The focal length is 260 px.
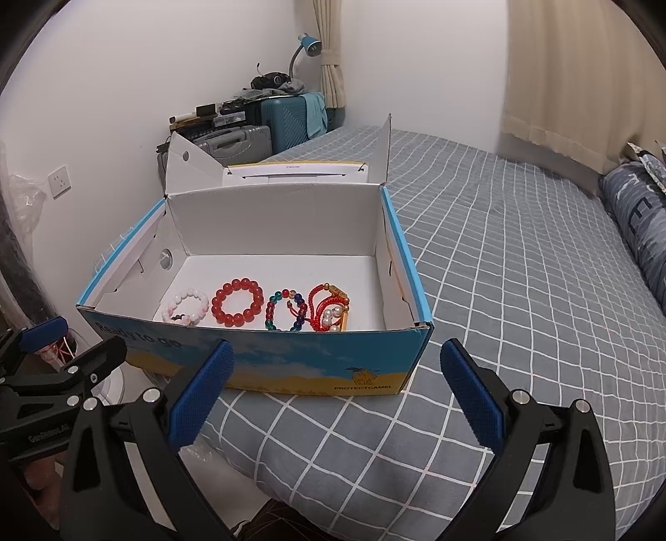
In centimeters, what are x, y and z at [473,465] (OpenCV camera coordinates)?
(12.1, 17.7, 16.0)

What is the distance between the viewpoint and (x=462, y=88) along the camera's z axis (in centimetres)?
86.5

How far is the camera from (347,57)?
1015 millimetres

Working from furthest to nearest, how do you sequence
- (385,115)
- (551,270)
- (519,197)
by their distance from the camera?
(385,115) → (519,197) → (551,270)

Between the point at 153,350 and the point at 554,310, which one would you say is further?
the point at 554,310

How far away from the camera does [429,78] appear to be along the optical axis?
916mm

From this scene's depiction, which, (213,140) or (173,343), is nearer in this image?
(173,343)

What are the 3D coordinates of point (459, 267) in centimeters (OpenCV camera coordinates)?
(19.8, -0.6, 39.5)

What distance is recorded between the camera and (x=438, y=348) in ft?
0.90

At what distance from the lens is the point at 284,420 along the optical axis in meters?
0.21

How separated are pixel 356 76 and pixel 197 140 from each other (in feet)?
2.90

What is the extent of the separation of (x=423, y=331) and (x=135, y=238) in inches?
13.76

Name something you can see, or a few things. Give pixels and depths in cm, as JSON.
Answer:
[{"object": "bed", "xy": [520, 291], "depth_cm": 34.6}]

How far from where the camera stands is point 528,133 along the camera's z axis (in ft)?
2.47

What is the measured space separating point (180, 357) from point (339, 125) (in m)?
1.45

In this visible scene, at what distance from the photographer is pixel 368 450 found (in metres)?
0.19

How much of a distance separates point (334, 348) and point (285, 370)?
5.6cm

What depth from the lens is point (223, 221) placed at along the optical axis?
360mm
